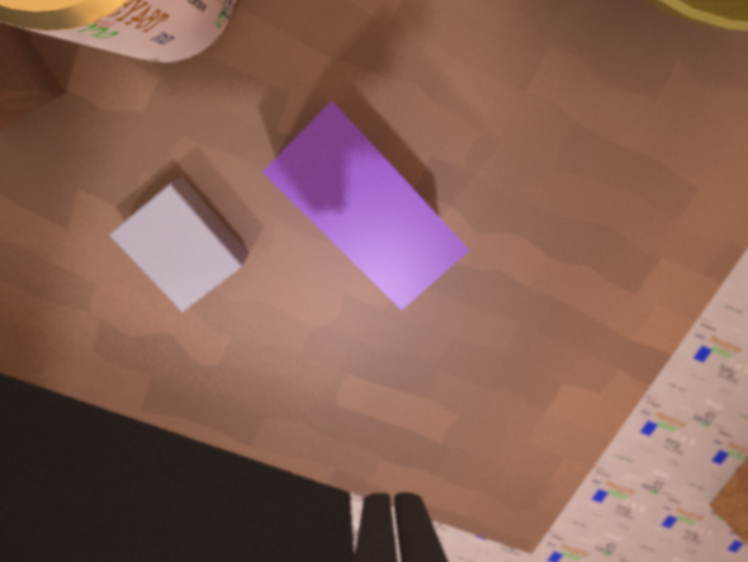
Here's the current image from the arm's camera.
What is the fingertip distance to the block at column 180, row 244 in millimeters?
Approx. 169 millimeters
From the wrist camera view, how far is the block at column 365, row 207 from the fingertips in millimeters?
Approx. 119 millimeters
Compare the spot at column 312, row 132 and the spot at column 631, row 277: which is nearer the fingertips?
The spot at column 312, row 132
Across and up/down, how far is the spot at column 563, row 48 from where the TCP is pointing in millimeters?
95 millimeters right, then 114 millimeters up
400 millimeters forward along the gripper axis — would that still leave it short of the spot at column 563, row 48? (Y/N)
N
